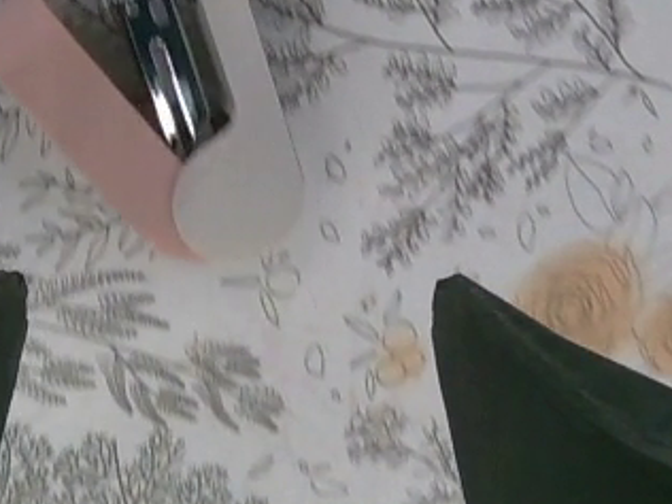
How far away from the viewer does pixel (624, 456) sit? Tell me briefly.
It's roughly 8.1 cm from the lens.
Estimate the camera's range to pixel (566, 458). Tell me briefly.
The camera is 9.4 cm from pixel (566, 458).
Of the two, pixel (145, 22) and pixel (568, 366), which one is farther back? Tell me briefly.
Pixel (145, 22).
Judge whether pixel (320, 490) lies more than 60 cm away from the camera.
no
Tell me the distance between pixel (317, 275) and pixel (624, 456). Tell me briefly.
It's about 12.4 cm.
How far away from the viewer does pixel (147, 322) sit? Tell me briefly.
The camera is 18.8 cm from pixel (147, 322).
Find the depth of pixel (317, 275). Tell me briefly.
Maybe 20.0 cm.
